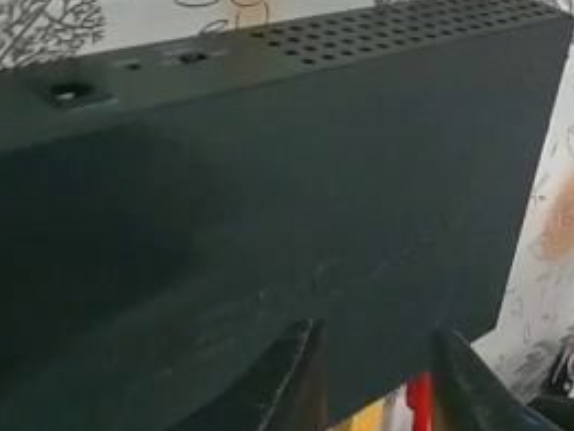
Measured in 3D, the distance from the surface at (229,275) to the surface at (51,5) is 0.06 m.
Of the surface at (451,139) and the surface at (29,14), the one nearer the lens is the surface at (29,14).
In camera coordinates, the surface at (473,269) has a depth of 0.23 m.
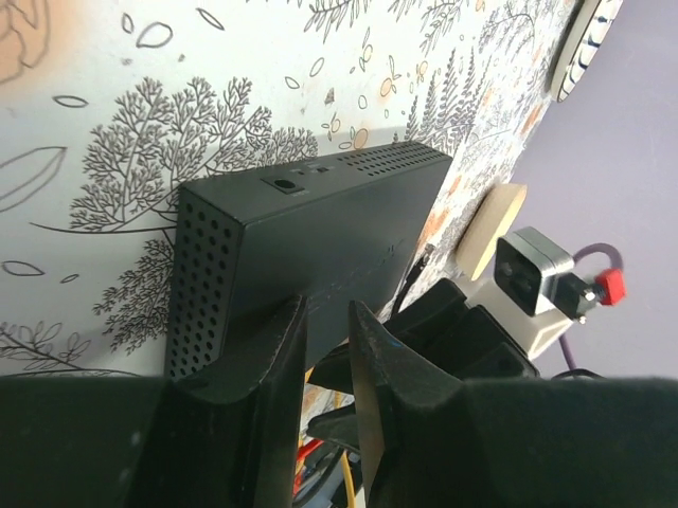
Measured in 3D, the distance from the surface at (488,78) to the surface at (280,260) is 0.25 m.
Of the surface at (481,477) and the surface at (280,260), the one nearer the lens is the surface at (481,477).
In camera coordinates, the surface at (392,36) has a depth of 0.16 m.
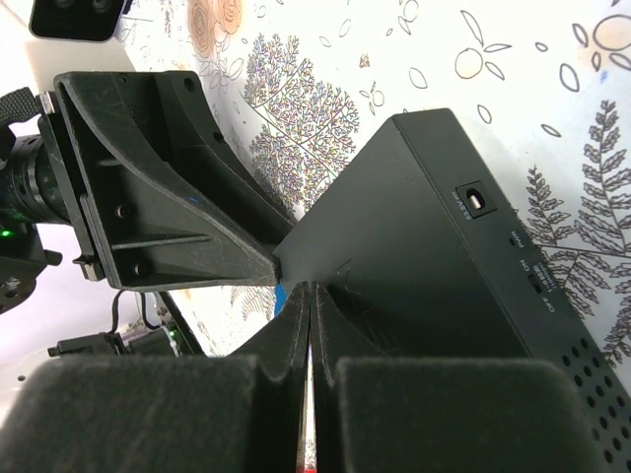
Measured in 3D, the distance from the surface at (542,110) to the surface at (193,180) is 0.16 m.
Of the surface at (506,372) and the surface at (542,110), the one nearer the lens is the surface at (506,372).
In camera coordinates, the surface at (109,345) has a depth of 0.45 m.
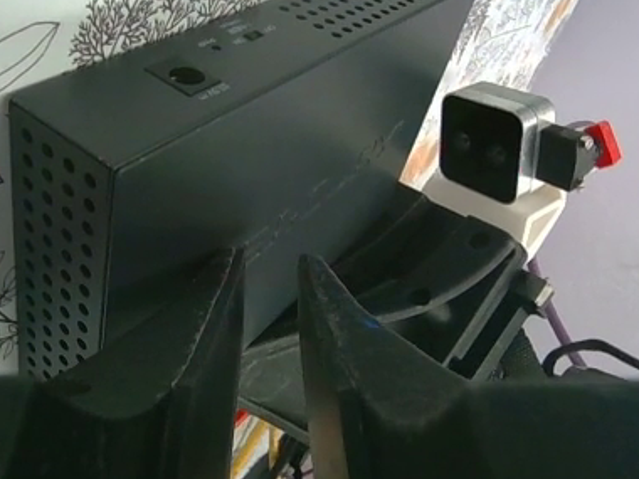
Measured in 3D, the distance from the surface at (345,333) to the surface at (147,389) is 0.03 m.
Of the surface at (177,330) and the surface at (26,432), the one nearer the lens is the surface at (26,432).
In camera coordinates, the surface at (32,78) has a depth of 0.10 m.
